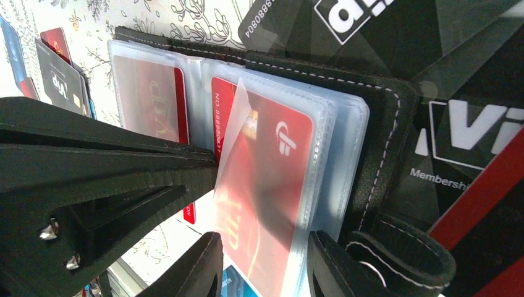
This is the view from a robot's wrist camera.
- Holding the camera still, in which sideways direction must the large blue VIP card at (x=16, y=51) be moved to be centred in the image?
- Right
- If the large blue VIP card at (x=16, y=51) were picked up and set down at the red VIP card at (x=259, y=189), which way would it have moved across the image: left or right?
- Right
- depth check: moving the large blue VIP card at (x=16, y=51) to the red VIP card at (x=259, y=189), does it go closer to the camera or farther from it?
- Closer
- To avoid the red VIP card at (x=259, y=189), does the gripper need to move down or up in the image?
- Down
